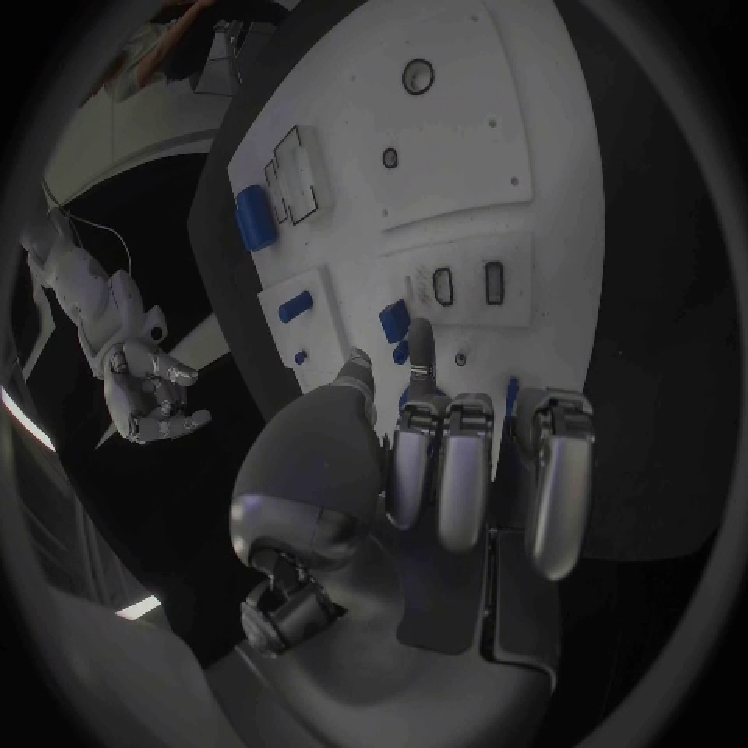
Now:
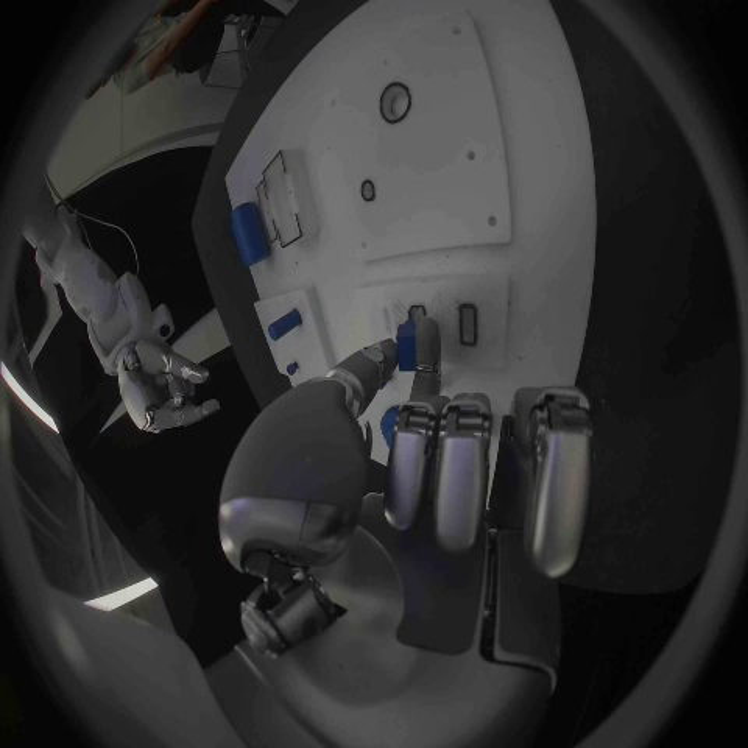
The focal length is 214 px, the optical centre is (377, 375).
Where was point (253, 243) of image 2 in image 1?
[259, 227]
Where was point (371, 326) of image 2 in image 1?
[392, 297]
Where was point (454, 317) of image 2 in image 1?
[480, 276]
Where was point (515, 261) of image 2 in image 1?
[535, 219]
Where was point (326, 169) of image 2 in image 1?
[343, 142]
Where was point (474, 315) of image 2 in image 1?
[500, 273]
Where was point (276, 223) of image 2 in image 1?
[286, 202]
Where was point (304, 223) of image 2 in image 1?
[320, 196]
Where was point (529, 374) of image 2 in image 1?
[552, 330]
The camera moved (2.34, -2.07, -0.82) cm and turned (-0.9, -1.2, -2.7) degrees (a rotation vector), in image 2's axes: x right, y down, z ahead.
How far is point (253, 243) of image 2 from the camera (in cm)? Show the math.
Match in image 1: (259, 227)
Lens distortion: too large to triangulate
Depth by eye ≈ 20.9 cm
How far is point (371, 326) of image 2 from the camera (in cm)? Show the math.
Match in image 1: (392, 297)
Lens distortion: too large to triangulate
Depth by eye ≈ 18.2 cm
